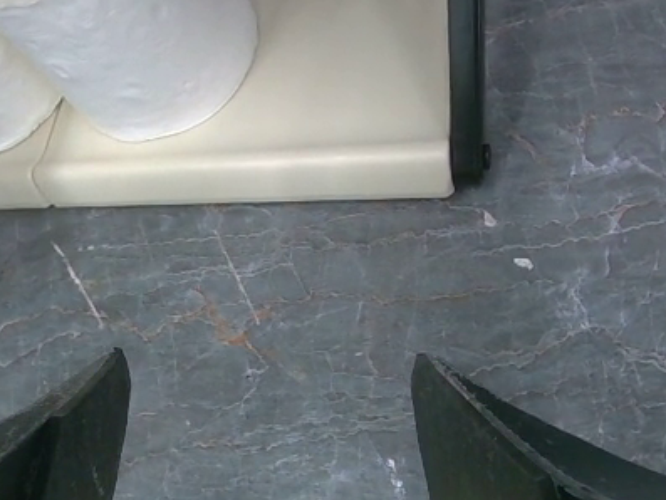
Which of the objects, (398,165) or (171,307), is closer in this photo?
(398,165)

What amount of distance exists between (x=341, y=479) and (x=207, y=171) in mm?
160

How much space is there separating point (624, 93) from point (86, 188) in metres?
0.274

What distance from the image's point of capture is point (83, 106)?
1.078 feet

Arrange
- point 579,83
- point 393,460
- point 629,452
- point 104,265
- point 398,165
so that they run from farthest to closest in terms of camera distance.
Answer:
point 104,265
point 579,83
point 398,165
point 393,460
point 629,452

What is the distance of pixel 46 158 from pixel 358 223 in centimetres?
18.3

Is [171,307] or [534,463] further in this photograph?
[171,307]

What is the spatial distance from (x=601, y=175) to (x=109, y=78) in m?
0.226

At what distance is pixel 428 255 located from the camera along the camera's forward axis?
0.304 meters

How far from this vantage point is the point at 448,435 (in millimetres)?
122

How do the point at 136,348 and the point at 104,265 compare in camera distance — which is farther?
the point at 104,265

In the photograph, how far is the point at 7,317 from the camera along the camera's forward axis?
0.357 metres

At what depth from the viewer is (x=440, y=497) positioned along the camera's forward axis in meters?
0.127

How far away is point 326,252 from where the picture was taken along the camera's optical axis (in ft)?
1.046

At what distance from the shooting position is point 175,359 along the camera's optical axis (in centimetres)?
31.6

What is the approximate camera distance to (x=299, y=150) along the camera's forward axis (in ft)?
1.031

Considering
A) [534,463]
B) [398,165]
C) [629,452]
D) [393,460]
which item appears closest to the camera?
[534,463]

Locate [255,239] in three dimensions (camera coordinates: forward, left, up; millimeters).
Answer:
(332, 40, 5)

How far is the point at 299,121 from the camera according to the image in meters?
0.323

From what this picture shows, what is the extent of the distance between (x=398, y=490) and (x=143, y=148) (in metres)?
0.214

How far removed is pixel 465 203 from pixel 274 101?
0.353 ft

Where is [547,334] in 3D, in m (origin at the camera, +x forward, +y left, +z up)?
(0.275, -0.088, -0.035)

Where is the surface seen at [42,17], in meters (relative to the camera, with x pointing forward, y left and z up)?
(0.266, 0.120, 0.096)
